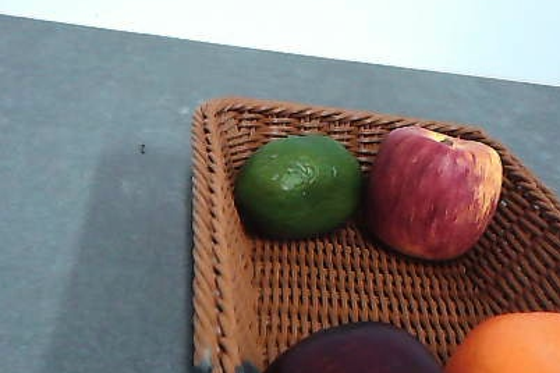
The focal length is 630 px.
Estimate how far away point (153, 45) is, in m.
0.686
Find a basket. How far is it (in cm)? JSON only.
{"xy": [262, 291], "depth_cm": 32.4}
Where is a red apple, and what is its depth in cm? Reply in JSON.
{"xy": [432, 191], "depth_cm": 33.2}
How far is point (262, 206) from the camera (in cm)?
33.9
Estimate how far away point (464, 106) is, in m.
0.659
